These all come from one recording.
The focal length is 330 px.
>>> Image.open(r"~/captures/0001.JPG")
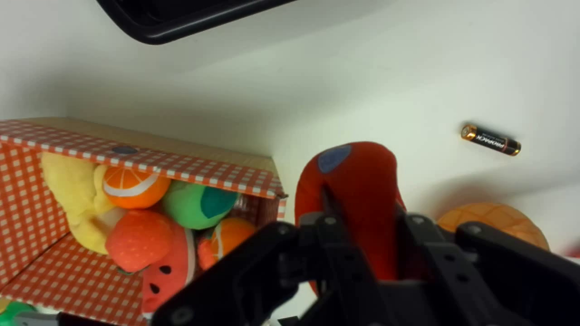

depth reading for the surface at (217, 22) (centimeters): 26.8
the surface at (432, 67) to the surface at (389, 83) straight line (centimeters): 3.7
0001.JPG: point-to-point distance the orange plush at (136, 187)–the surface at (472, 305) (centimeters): 26.5
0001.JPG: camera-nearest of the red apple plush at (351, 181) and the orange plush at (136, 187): red apple plush
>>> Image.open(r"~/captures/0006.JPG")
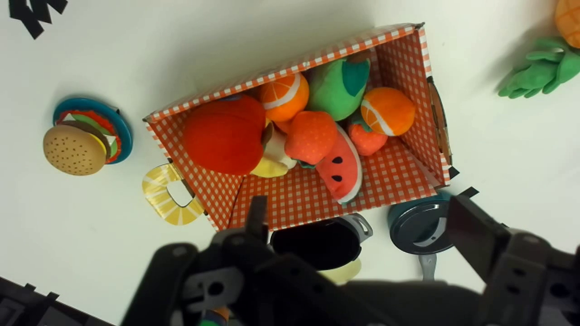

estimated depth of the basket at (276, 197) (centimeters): 43.3
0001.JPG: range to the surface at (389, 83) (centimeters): 29.8
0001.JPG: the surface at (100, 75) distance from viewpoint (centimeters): 32.2
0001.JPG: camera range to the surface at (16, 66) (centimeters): 32.5
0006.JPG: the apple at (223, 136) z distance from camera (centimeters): 28.6
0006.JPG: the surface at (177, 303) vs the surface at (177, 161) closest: surface at (177, 303)
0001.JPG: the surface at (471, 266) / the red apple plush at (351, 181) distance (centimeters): 6.6
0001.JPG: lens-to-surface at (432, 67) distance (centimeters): 28.8
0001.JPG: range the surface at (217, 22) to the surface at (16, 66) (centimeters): 21.7
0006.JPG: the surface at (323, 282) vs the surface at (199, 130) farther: surface at (199, 130)
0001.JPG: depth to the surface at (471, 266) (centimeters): 9.4
